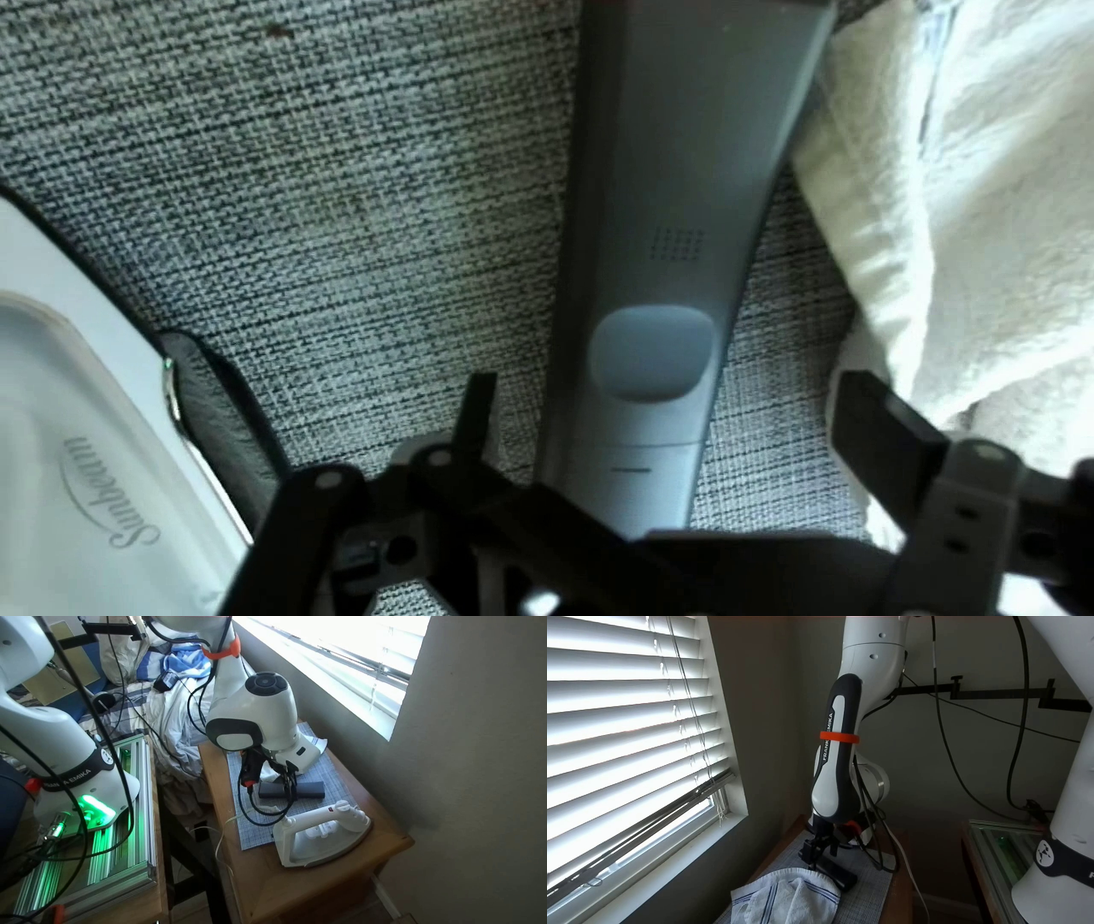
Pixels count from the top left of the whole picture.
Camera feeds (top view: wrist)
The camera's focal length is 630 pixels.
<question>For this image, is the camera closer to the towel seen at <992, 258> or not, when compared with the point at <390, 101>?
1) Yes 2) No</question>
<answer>2</answer>
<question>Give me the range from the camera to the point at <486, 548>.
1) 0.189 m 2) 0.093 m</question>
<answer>2</answer>
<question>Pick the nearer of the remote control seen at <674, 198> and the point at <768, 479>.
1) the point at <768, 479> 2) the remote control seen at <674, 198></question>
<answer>2</answer>
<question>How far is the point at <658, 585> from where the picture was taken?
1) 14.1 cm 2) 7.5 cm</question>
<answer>2</answer>
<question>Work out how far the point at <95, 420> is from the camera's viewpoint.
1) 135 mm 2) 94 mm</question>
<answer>1</answer>
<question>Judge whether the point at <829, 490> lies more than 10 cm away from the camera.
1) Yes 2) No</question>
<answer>1</answer>
